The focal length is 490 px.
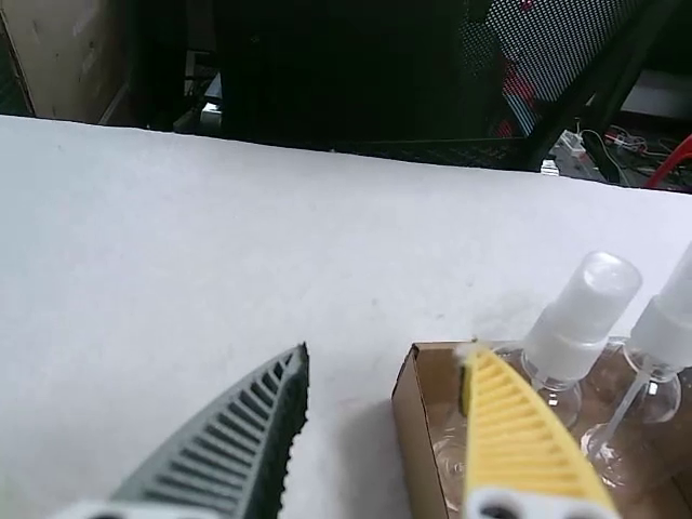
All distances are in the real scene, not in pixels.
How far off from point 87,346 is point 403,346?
18.0cm

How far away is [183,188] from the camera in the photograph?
369 mm

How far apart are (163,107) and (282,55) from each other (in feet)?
4.292

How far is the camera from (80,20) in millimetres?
1051

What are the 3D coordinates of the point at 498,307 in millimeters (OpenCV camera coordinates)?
(104, 32, 335)

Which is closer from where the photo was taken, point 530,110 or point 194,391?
point 194,391

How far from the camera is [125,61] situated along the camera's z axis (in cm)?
133.3

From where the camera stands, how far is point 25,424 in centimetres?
23.3

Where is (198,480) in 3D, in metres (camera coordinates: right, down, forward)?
(-0.025, 0.037, 0.082)

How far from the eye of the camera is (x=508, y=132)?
0.634 metres

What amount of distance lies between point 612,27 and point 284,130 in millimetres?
379

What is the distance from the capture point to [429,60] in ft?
1.712

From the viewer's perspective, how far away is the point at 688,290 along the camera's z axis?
0.551 ft

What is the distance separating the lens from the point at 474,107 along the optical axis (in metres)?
0.585

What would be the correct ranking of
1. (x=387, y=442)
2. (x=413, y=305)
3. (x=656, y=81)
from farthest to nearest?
1. (x=656, y=81)
2. (x=413, y=305)
3. (x=387, y=442)

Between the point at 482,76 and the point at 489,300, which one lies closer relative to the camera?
the point at 489,300

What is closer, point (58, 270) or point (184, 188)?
point (58, 270)

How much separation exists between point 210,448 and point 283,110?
0.563 meters

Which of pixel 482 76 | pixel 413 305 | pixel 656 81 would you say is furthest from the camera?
pixel 656 81

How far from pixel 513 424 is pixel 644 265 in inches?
14.21

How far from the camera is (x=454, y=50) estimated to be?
51.1 cm

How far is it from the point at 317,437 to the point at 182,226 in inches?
6.97

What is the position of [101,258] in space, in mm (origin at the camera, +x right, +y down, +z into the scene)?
(-156, -1, 310)
